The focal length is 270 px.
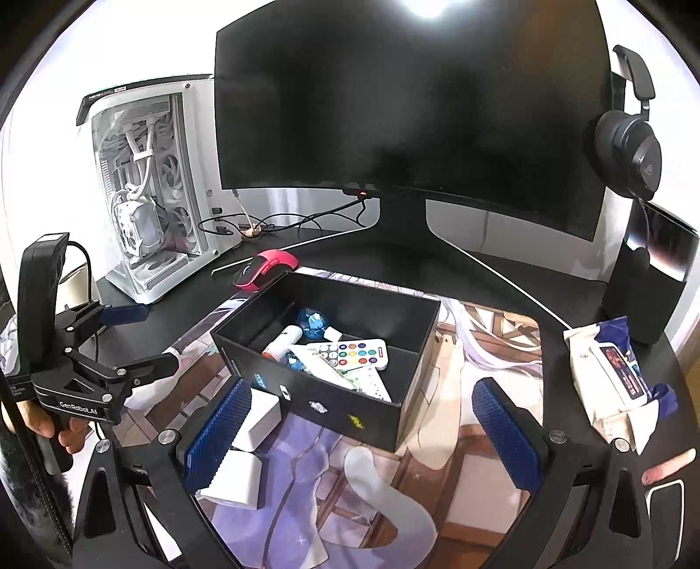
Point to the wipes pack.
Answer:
(613,372)

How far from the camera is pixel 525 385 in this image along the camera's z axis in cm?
23.2

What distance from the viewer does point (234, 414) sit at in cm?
9.2

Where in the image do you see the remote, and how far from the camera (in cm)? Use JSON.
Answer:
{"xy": [354, 352], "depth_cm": 27.3}

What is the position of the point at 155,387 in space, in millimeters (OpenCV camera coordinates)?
(-240, 97, 233)

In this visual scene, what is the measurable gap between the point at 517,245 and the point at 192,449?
555 mm

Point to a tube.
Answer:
[326, 372]

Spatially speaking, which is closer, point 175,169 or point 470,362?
point 470,362

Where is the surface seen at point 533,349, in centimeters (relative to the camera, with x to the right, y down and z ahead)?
(20.6, 5.5, 27.0)

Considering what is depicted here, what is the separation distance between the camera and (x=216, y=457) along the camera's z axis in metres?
0.072

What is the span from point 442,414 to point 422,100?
33.5 cm

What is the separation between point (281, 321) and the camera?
300mm

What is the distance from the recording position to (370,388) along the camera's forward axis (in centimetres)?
22.4

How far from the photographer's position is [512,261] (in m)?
0.461

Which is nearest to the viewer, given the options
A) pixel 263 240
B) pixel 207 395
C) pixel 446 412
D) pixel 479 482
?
pixel 479 482

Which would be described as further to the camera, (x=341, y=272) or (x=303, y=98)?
(x=341, y=272)

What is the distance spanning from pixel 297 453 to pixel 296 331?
5.38 inches

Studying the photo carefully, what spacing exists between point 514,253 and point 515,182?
0.256 metres

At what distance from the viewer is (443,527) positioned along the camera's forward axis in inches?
5.30

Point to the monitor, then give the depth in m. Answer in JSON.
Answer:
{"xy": [406, 96], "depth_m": 0.244}

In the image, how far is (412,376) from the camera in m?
0.170

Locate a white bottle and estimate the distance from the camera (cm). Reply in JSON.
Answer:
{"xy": [282, 342], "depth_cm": 27.6}
